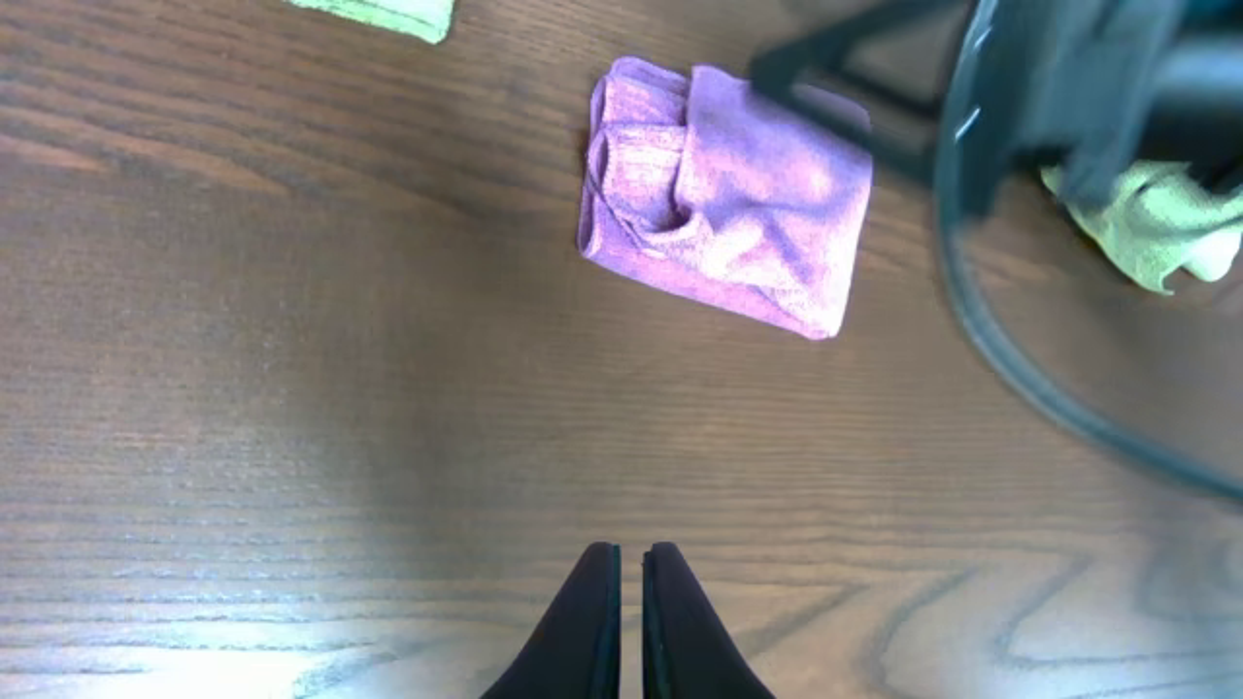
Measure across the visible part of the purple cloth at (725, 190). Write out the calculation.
True size ≈ 14.2 cm
Endpoints: (589, 147), (856, 233)
Size in the image = √((856 - 589)² + (233 - 147)²) = 281 px
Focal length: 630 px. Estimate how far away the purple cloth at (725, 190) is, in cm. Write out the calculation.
Depth = focal length · true size / size in the image = 630 · 14.2 / 281 = 31.8 cm
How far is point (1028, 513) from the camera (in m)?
0.391
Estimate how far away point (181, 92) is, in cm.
25.3
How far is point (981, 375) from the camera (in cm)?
40.0
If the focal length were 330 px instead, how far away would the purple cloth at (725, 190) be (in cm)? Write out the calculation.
Depth = focal length · true size / size in the image = 330 · 14.2 / 281 = 16.7 cm
